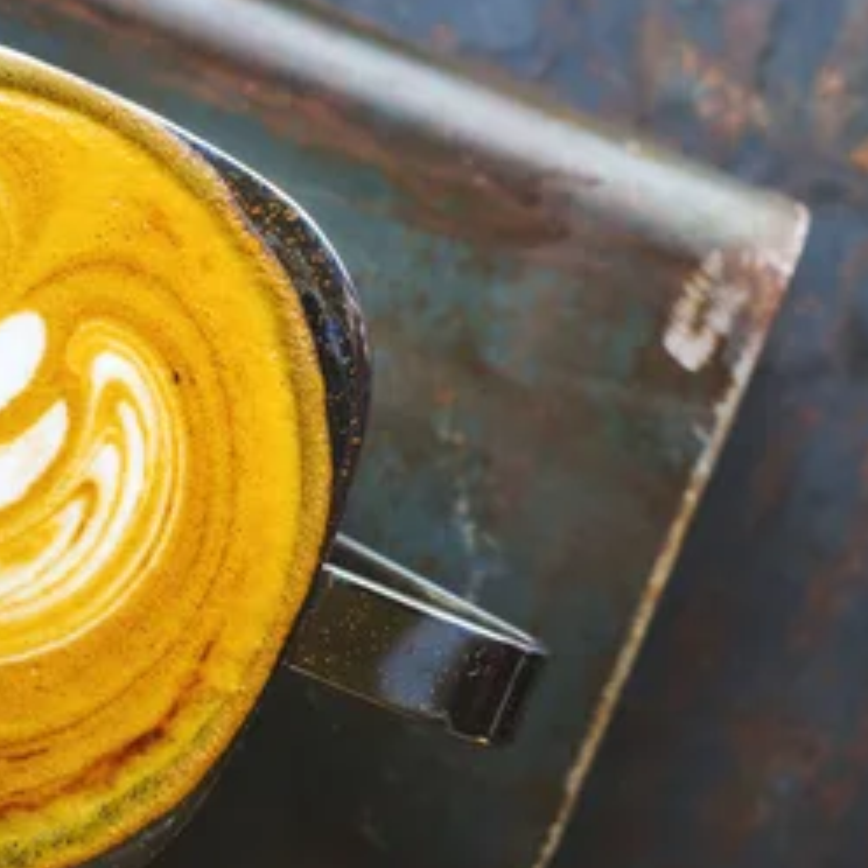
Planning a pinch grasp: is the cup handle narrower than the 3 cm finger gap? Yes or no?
yes
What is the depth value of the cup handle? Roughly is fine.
33 cm
